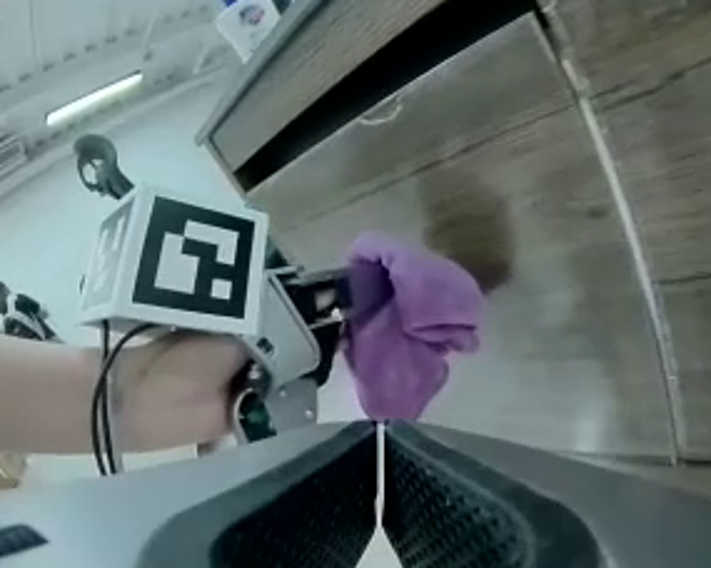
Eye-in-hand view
(1) Give the pixel coordinates of the cloth. Answer "not visible" if you can't see it.
Solution: (407, 325)
